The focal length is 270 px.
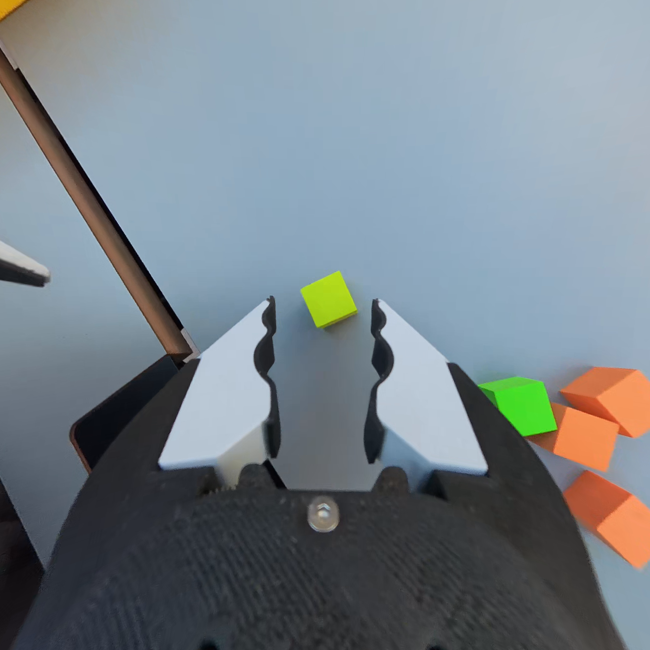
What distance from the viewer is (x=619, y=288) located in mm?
166

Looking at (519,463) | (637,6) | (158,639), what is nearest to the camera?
(158,639)

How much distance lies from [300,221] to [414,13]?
17.1 cm

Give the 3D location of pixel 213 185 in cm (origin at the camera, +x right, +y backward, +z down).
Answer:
(-8.3, -20.2, -10.3)

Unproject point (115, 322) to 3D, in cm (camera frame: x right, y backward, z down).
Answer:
(-15.5, -20.2, -0.2)

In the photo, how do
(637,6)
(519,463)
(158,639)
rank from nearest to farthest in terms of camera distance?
(158,639) → (519,463) → (637,6)

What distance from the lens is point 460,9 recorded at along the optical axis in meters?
0.191

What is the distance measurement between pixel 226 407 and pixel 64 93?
31.8cm

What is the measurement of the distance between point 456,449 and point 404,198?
169 mm

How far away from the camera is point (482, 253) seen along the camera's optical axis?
177 mm

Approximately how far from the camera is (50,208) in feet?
0.707

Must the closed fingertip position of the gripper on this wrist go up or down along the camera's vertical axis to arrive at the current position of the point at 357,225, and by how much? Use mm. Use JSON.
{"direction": "up", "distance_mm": 54}

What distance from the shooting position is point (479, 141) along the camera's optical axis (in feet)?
0.600

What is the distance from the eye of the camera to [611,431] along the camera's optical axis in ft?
0.453

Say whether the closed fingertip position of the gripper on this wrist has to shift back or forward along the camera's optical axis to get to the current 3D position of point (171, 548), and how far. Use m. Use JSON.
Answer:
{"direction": "back", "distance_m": 0.107}

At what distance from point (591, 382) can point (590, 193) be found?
0.389ft

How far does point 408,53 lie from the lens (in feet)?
0.635

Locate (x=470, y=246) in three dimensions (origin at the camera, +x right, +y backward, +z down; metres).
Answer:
(0.095, -0.178, -0.051)

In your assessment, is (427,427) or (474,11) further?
(474,11)

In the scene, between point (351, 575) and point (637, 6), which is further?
point (637, 6)

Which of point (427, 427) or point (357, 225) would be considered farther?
point (357, 225)

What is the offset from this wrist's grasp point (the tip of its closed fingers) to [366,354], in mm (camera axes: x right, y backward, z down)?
(27, -28, 34)

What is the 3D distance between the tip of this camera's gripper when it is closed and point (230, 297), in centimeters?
7.9

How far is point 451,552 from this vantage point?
1.78 inches

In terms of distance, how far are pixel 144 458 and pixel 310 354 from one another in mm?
127

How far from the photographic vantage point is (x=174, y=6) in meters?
0.218

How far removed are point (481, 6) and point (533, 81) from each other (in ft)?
0.218
